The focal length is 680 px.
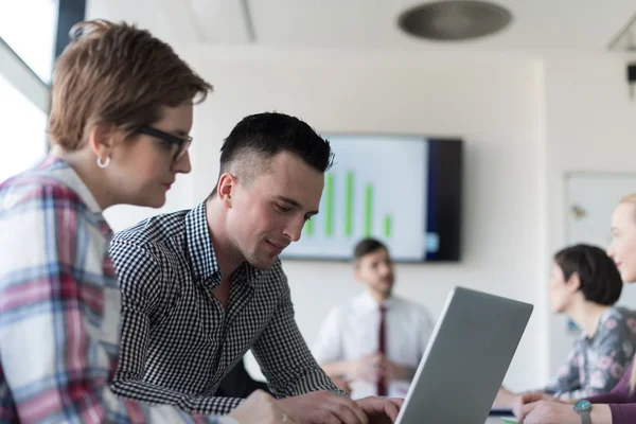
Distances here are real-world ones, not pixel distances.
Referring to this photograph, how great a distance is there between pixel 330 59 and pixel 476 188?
1.29 metres

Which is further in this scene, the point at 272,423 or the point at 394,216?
the point at 394,216

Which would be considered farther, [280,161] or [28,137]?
[28,137]

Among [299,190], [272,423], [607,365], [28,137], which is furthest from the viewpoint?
[28,137]

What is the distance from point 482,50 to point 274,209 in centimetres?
325

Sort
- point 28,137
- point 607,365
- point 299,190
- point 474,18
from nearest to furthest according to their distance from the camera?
point 299,190
point 607,365
point 28,137
point 474,18

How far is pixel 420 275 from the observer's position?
4414 millimetres

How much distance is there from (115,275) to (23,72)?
7.66ft

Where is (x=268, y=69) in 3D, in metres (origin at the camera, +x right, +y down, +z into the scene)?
(-0.33, -0.95, 4.54)

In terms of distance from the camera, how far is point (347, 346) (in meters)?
3.81

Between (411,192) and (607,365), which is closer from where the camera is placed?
(607,365)

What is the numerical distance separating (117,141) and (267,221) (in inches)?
24.3

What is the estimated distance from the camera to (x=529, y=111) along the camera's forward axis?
179 inches

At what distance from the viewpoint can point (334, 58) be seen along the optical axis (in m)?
4.56

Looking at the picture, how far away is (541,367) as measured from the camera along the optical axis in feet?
14.2

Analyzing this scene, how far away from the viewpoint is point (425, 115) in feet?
14.8

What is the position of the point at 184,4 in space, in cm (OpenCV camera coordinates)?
(-77, -120, 395)

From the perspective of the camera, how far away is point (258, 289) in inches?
66.5

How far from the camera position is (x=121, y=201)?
113cm

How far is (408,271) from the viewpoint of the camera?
442 cm

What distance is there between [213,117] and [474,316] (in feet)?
11.4

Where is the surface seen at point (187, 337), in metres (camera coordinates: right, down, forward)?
(-0.29, 0.28, 1.52)

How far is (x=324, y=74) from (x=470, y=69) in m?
0.97
